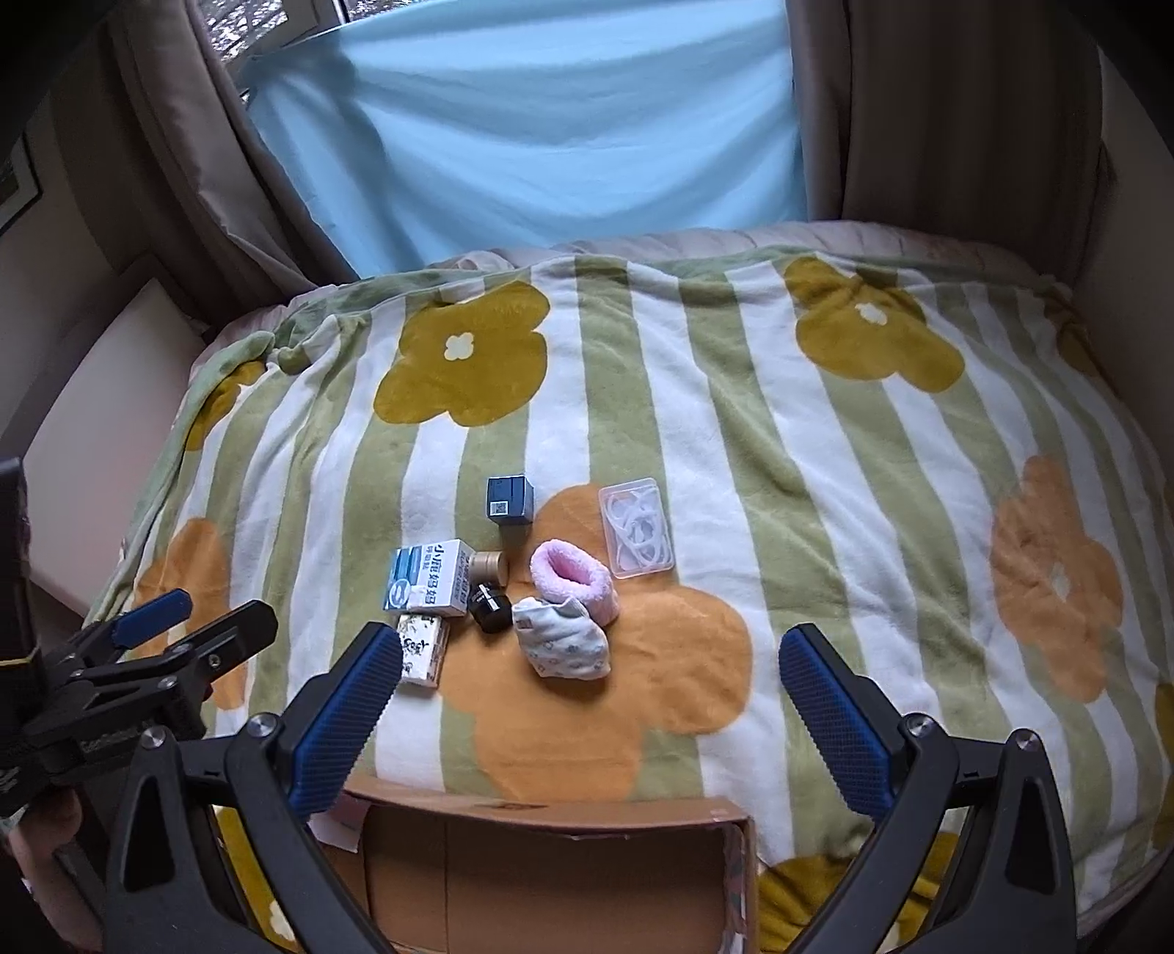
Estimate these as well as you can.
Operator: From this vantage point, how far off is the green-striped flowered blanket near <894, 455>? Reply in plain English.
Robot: Somewhere near 0.381 m.
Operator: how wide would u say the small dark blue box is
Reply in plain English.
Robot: Probably around 0.042 m.
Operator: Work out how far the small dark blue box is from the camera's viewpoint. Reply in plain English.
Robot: Somewhere near 0.401 m.
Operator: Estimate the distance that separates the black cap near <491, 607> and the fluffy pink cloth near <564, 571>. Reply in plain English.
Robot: I'd say 0.072 m.
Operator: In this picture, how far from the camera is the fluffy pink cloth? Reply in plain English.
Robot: 0.362 m.
